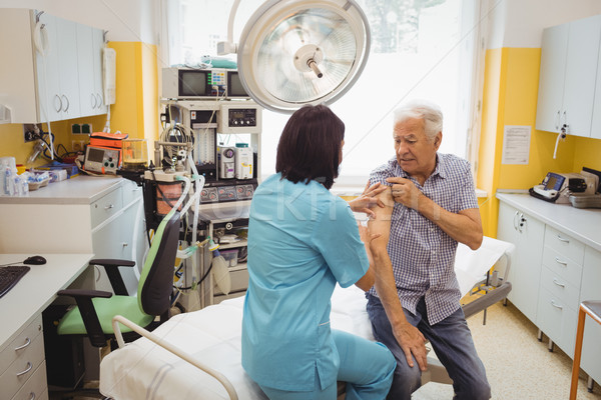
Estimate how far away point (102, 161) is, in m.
3.326
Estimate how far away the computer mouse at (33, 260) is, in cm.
241.6
